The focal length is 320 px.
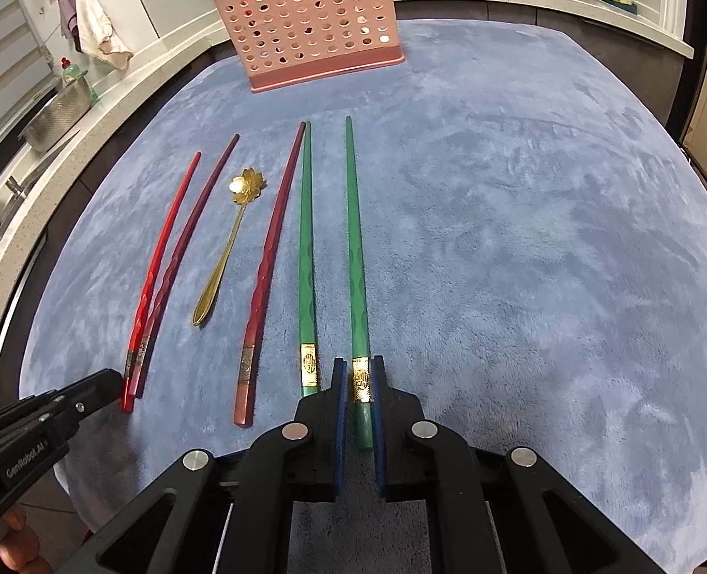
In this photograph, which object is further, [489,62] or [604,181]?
[489,62]

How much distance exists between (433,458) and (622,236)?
0.171 meters

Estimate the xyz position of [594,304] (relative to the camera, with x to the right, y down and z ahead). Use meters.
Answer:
(0.118, 0.008, 0.124)

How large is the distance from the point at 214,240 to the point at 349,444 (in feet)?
0.512

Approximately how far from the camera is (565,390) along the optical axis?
0.362 ft

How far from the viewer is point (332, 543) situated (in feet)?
0.327

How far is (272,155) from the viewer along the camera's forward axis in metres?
0.236

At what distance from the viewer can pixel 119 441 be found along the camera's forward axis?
14.2 cm

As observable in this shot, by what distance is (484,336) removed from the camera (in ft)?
0.433

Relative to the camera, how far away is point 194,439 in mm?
136

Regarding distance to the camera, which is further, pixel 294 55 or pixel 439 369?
pixel 294 55

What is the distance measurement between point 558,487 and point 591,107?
1.037 ft

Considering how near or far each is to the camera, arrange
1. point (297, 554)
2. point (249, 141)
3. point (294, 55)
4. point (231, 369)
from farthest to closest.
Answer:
point (294, 55)
point (249, 141)
point (231, 369)
point (297, 554)

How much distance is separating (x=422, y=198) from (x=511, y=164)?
6.8 centimetres

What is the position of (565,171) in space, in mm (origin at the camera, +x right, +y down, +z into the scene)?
(139, -77, 168)

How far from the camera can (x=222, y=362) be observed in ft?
0.507

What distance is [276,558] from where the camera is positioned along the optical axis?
40mm
